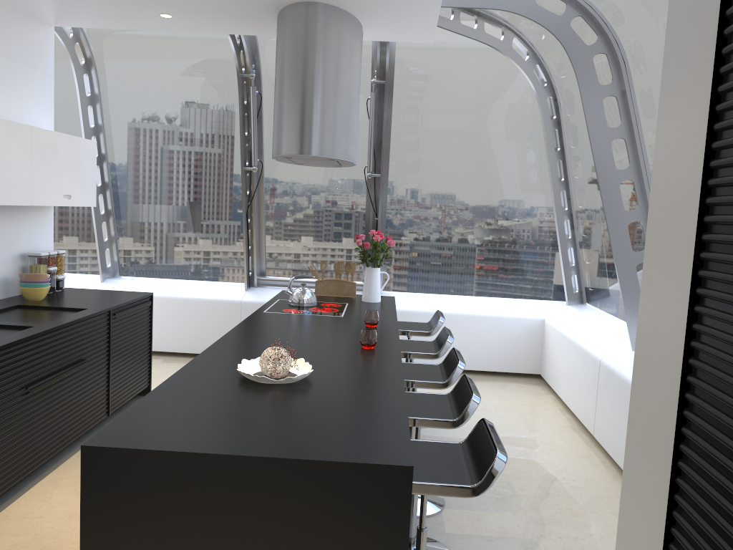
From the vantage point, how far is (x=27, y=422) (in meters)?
3.38

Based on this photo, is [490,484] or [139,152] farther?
[139,152]

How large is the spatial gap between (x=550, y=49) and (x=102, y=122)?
4.33m

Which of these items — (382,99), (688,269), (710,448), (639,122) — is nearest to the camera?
(710,448)

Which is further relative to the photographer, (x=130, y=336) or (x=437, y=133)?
(x=437, y=133)

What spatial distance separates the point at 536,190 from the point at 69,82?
4748mm

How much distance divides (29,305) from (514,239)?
14.8ft

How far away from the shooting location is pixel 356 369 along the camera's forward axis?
2997 millimetres

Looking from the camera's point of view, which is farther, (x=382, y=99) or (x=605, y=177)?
(x=382, y=99)

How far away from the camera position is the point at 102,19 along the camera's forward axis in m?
4.69

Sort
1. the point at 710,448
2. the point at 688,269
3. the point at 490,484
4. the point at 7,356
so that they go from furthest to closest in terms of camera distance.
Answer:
the point at 7,356 → the point at 490,484 → the point at 688,269 → the point at 710,448

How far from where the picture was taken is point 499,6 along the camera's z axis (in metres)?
4.36

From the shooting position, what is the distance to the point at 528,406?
18.0ft

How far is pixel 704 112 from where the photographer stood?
112cm

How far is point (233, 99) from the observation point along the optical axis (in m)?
6.21

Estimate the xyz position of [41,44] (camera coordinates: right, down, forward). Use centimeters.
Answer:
(-244, -174, 478)

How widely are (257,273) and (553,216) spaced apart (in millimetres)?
3131

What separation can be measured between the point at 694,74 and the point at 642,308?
1.56ft

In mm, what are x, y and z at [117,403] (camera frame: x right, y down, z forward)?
(-1791, 925, 4571)

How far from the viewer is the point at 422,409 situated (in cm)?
281

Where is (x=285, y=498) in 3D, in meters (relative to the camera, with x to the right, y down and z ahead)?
(-0.25, 0.67, 1.92)

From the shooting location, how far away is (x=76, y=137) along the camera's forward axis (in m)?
4.69

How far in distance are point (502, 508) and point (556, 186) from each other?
362cm
